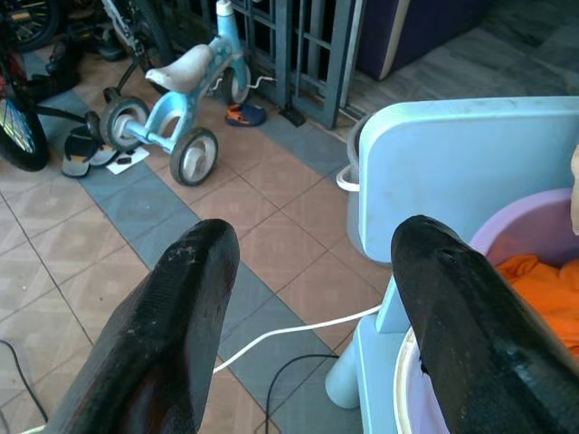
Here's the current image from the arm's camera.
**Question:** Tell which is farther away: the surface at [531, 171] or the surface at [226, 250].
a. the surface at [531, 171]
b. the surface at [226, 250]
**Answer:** a

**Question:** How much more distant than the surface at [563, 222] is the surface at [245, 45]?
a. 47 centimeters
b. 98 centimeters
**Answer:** b

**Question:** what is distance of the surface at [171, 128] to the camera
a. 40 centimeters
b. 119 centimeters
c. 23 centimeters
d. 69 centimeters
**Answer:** b

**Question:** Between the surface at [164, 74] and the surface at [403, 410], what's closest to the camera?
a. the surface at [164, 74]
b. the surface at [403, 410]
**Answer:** b

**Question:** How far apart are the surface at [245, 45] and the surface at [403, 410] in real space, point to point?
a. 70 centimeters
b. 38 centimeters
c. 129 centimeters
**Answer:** c

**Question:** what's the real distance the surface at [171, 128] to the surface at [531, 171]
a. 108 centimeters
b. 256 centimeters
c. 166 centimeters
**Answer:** a

